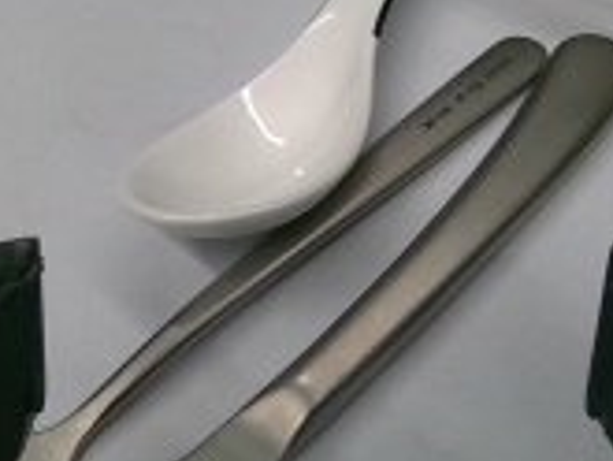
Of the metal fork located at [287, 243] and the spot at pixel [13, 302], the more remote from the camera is the metal fork located at [287, 243].
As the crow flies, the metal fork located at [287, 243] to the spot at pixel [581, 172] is 6cm.
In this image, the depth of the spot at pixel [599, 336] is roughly 10cm.
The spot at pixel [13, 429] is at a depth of 8cm.
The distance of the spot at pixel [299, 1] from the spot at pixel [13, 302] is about 14cm.
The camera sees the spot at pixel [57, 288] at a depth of 16cm.
